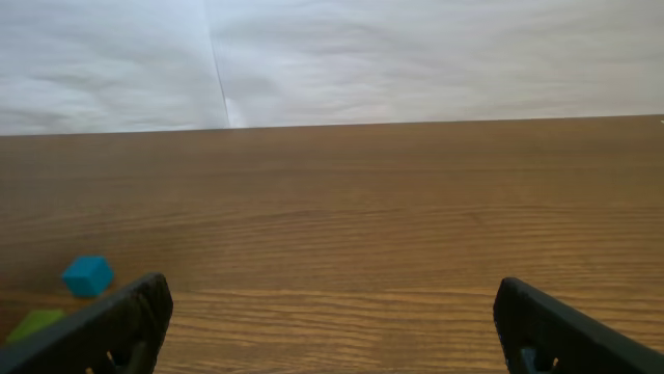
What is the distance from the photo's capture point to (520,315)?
0.282 ft

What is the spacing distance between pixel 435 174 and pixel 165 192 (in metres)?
0.37

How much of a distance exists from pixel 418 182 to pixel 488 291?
0.18 metres

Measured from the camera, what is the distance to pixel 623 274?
1.019ft

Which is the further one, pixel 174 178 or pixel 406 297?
pixel 174 178

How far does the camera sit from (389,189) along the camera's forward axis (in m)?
0.44

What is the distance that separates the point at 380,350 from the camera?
0.861 feet

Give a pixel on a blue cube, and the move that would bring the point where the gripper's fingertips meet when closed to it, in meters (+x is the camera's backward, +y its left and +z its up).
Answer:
(89, 275), offset (-0.211, 0.222, -0.048)

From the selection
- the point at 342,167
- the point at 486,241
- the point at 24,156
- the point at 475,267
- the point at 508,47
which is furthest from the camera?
the point at 24,156

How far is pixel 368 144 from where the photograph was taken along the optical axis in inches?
21.87

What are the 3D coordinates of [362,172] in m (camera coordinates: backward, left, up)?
(-0.482, -0.045, 0.025)

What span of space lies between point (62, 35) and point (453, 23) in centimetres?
64.0

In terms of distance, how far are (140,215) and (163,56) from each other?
302 mm

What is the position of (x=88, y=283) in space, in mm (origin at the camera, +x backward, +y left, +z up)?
(-312, 224, -85)

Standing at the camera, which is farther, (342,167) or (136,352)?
(342,167)

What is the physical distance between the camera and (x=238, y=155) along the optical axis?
54.9 cm

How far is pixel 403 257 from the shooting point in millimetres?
343

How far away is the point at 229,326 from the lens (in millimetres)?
286
